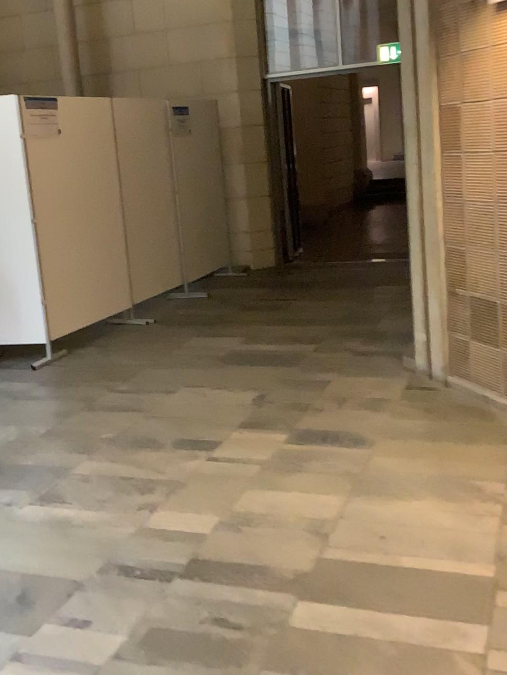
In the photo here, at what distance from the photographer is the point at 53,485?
12.7 ft

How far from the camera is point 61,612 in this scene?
2830 millimetres

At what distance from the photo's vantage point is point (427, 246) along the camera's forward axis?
15.7 ft

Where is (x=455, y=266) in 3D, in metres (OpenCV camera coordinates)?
(1.12, -0.40, 4.73)

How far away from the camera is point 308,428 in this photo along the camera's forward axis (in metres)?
4.35

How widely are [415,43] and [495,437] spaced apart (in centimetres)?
215

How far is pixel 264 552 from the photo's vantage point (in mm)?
3135

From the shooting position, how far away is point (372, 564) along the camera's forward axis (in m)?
3.01

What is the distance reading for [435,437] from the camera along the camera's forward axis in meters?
4.15

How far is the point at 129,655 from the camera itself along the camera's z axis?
258cm

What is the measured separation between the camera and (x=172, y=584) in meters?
2.95

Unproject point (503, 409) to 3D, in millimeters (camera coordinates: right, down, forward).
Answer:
(1288, 367, 4454)

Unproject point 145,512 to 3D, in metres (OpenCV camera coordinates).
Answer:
(-0.45, 0.72, 3.53)
